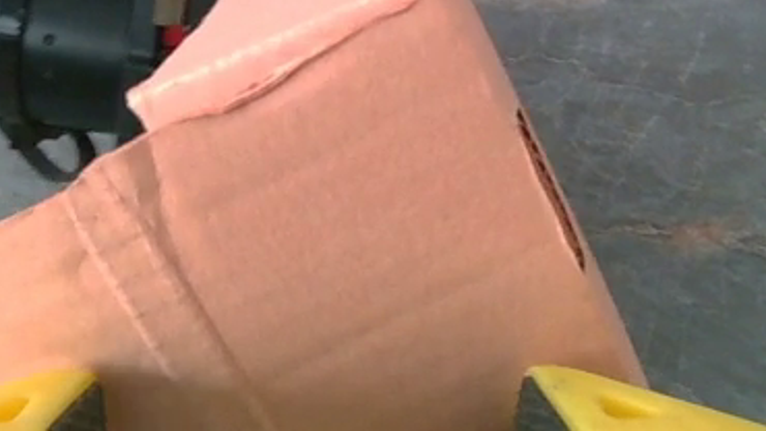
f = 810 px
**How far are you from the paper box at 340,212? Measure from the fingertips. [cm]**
2.5 cm

